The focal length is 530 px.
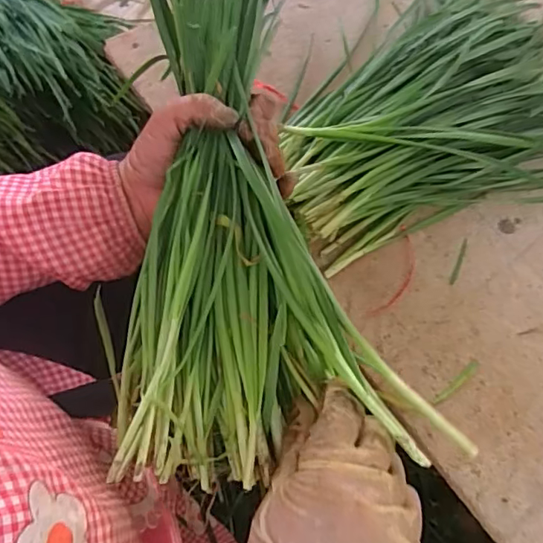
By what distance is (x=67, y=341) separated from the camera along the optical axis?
20.05 inches

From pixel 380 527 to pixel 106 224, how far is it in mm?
238

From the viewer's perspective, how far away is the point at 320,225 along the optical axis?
0.463 m

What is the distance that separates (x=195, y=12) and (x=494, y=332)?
373mm

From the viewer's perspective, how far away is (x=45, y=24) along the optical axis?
0.776m

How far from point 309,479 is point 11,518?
0.130m

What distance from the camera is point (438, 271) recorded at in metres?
0.513

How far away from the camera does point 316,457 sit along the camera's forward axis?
0.865 feet

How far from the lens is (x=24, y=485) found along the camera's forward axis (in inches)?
8.39

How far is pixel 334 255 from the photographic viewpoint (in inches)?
19.66

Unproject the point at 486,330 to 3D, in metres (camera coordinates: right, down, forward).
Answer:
(0.198, 0.054, 0.495)

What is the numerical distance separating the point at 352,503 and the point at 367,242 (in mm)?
292

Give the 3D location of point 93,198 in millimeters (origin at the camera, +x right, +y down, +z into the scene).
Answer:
(-115, -48, 338)

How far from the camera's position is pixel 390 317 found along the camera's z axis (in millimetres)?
488

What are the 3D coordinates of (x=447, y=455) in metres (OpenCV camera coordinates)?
(0.143, 0.150, 0.441)

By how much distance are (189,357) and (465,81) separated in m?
0.411

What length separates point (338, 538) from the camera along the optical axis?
0.819 feet

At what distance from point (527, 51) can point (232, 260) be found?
1.688ft
